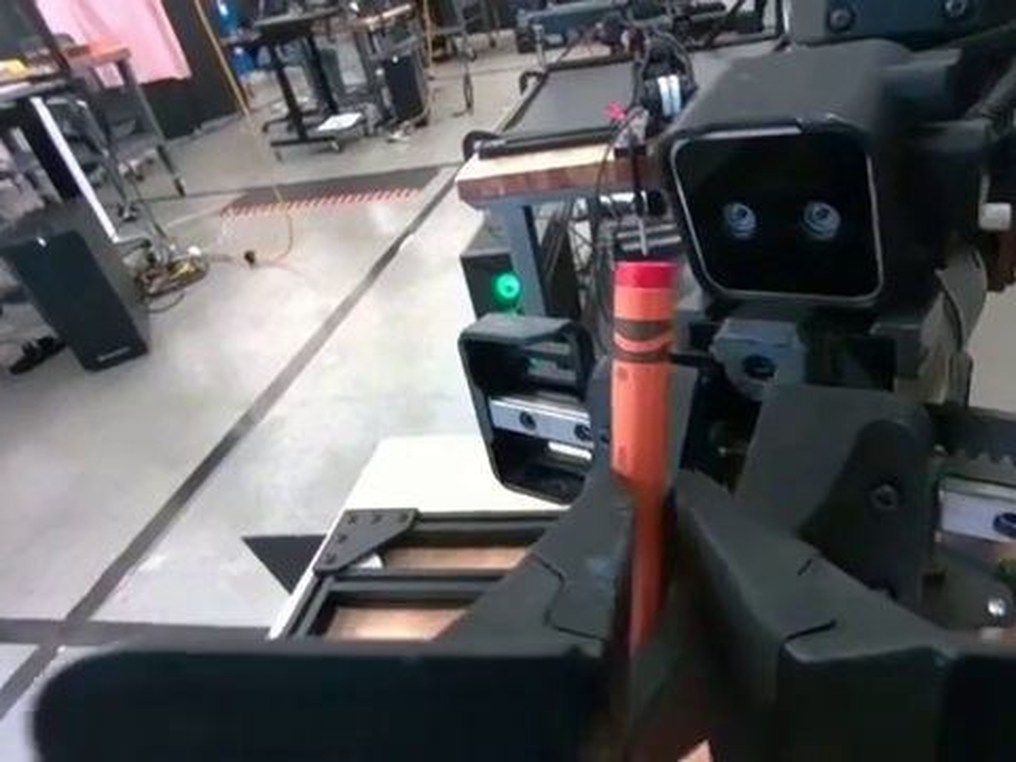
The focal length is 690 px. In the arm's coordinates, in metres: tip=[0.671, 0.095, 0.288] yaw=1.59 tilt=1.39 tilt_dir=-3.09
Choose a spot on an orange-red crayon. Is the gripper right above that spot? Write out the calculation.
Orange-red crayon: pixel (642, 305)
Spot straight below the gripper: (660, 505)
Gap right in the image ≈ 0.002 m
Gap up in the image ≈ 0.006 m
Image right, in the arm's axes = (cos(yaw), sin(yaw)) = (cos(1.59), sin(1.59)) = (-0.019, 1.000)
Image up, in the arm's axes = (-sin(yaw), cos(yaw)) = (-1.000, -0.019)
Move = gap right × image right + gap up × image up = 0.002 × (-0.019, 1.000) + 0.006 × (-1.000, -0.019) = (-0.006, 0.002) m
Goal = tip + move = (0.671, 0.095) + (-0.006, 0.002) = (0.665, 0.097) m
Distance to move = √((-0.006)² + 0.002²) = 0.006 m
Lined up (within 0.02 m)? 0.006 < 0.02, so yes
